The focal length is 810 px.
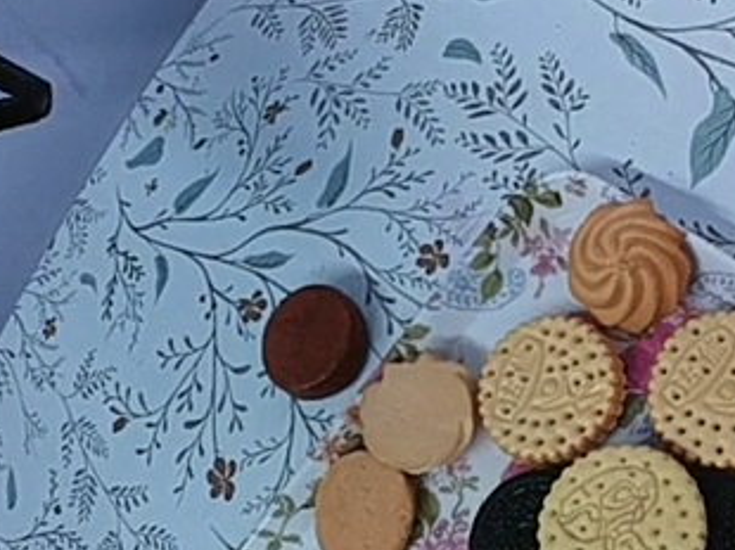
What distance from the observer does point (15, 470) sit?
41.8 cm

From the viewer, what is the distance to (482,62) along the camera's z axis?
1.092 feet

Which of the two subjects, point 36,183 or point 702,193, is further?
point 36,183

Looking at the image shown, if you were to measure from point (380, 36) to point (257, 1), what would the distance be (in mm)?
112

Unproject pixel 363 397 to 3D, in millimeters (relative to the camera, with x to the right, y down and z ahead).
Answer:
(-1, 43, 280)

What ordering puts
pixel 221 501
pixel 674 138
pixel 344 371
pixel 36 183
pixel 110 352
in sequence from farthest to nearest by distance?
pixel 36 183 → pixel 110 352 → pixel 221 501 → pixel 344 371 → pixel 674 138

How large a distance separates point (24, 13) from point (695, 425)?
0.471 m

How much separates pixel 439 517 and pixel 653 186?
13.5 cm

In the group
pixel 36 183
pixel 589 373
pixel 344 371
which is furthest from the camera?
pixel 36 183

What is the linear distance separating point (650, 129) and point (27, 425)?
357 millimetres

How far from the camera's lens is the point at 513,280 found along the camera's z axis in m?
0.281

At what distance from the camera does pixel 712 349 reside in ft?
0.719

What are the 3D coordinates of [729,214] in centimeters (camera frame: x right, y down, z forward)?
(11.8, -2.1, 24.6)

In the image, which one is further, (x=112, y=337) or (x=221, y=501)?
(x=112, y=337)

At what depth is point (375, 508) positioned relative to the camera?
26.7 centimetres

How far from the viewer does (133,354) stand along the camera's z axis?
0.390 m

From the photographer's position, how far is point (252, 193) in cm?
38.4

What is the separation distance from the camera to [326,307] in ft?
1.006

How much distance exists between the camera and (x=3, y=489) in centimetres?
41.8

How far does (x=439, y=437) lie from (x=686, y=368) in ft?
0.268

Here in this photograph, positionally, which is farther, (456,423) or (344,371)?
(344,371)

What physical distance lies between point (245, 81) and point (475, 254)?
204 millimetres

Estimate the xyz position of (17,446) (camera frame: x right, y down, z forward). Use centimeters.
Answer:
(-20.0, 9.4, 42.4)
